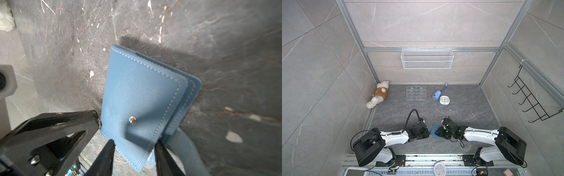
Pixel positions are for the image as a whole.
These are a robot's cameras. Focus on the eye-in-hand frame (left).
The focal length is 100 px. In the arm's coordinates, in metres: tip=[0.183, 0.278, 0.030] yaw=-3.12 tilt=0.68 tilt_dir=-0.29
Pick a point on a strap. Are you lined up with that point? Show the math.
Strap: at (182, 146)
Going straight down, the gripper lands at: (135, 143)
Error right in the image ≈ 0.039 m
Error up in the image ≈ 0.011 m (measured in the arm's xy plane; from this camera angle, the point appears below the landing spot)
Image right, in the arm's axes = (cos(yaw), sin(yaw)) = (cos(-3.12), sin(-3.12)) = (-1.000, -0.022)
Image up, in the arm's axes = (-sin(yaw), cos(yaw)) = (0.022, -1.000)
Move = error right × image right + error up × image up = 0.039 × (-1.000, -0.022) + 0.011 × (0.022, -1.000) = (-0.039, -0.012) m
Goal = tip + move = (0.183, 0.278) + (-0.039, -0.012) = (0.144, 0.266) m
Length of the move = √((-0.039)² + (-0.012)²) = 0.041 m
Lined up (within 0.02 m)? 0.041 ≥ 0.02, so no
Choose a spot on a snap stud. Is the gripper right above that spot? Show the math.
Snap stud: at (132, 120)
Going straight down, the gripper lands at: (135, 143)
Error right in the image ≈ -0.003 m
Error up in the image ≈ 0.023 m
Image right, in the arm's axes = (cos(yaw), sin(yaw)) = (cos(-3.12), sin(-3.12)) = (-1.000, -0.022)
Image up, in the arm's axes = (-sin(yaw), cos(yaw)) = (0.022, -1.000)
Move = error right × image right + error up × image up = -0.003 × (-1.000, -0.022) + 0.023 × (0.022, -1.000) = (0.004, -0.023) m
Goal = tip + move = (0.183, 0.278) + (0.004, -0.023) = (0.187, 0.255) m
Length of the move = √(0.004² + (-0.023)²) = 0.023 m
Lined up (within 0.02 m)? 0.023 ≥ 0.02, so no
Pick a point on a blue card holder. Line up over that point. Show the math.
Blue card holder: at (137, 94)
Going straight down, the gripper lands at: (135, 143)
Error right in the image ≈ 0.003 m
Error up in the image ≈ 0.048 m
Image right, in the arm's axes = (cos(yaw), sin(yaw)) = (cos(-3.12), sin(-3.12)) = (-1.000, -0.022)
Image up, in the arm's axes = (-sin(yaw), cos(yaw)) = (0.022, -1.000)
Move = error right × image right + error up × image up = 0.003 × (-1.000, -0.022) + 0.048 × (0.022, -1.000) = (-0.002, -0.048) m
Goal = tip + move = (0.183, 0.278) + (-0.002, -0.048) = (0.181, 0.230) m
Length of the move = √((-0.002)² + (-0.048)²) = 0.048 m
Lined up before moving (within 0.02 m)? 0.048 ≥ 0.02, so no
